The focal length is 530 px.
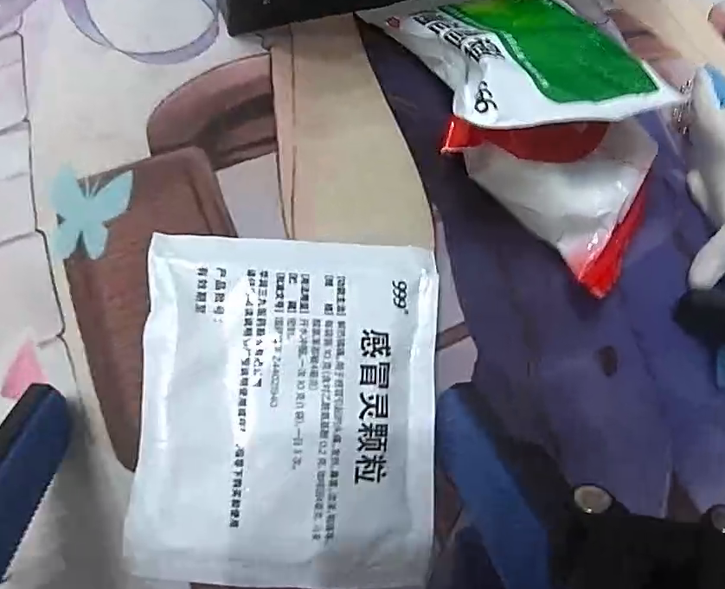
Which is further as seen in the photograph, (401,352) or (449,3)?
(449,3)

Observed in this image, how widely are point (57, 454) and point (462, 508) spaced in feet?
0.311

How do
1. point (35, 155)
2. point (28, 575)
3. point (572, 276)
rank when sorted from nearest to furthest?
1. point (28, 575)
2. point (35, 155)
3. point (572, 276)

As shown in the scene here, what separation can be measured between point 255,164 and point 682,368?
0.143 metres

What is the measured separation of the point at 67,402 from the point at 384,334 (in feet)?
0.252

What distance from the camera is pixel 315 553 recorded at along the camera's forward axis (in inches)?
4.41

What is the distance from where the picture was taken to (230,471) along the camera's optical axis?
0.364ft

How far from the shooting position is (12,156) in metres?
0.120

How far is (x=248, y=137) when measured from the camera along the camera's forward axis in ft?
0.444

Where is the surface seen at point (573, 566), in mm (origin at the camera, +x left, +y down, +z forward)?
(-32, 40, 66)

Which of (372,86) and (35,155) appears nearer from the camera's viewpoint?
(35,155)

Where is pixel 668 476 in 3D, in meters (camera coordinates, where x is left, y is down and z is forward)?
(-0.096, 0.056, 0.136)

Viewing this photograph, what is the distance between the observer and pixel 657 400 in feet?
0.462

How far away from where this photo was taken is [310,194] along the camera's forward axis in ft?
0.442

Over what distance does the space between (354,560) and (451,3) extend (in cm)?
16.1

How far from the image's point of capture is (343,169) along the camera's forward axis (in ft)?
0.453

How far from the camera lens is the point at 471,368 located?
13.2cm
